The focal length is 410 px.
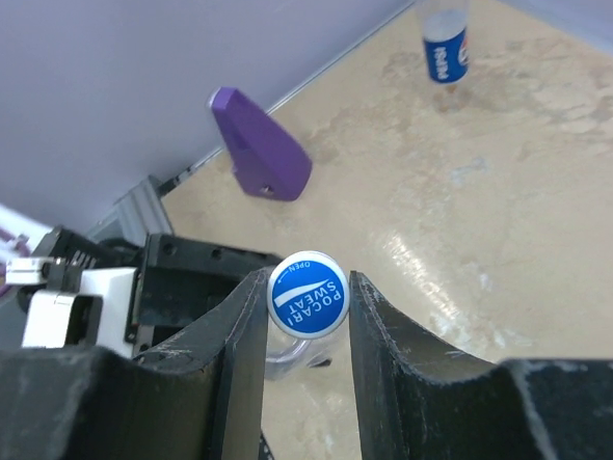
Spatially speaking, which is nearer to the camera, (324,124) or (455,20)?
(455,20)

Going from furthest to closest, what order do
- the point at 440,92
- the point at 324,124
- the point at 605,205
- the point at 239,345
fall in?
the point at 324,124
the point at 440,92
the point at 605,205
the point at 239,345

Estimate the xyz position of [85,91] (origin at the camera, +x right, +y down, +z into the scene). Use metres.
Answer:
(-0.354, -0.222, 0.657)

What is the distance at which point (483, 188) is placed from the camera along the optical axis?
55.9 cm

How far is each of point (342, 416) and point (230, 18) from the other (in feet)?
2.097

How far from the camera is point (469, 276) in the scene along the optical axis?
515 millimetres

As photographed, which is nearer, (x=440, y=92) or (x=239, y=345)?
(x=239, y=345)

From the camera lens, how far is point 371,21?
821 mm

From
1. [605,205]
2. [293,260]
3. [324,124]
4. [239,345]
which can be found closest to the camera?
[239,345]

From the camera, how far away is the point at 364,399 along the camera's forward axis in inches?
4.20

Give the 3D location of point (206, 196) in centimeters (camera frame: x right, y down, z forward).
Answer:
(-18.4, -6.1, 75.5)

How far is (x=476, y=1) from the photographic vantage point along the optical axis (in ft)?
2.355

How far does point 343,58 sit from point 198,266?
2.072 ft

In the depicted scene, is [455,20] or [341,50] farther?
[341,50]

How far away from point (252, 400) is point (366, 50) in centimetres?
77.2

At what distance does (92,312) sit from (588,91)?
66.0 cm

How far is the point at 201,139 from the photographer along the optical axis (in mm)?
825

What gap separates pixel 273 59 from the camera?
0.778 meters

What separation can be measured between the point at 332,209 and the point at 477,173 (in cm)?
21.6

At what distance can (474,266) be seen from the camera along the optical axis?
518 mm

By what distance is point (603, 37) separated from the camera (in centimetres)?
59.1

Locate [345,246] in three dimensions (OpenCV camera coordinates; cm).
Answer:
(5.7, 2.4, 60.0)

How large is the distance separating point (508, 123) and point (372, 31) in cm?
36.7
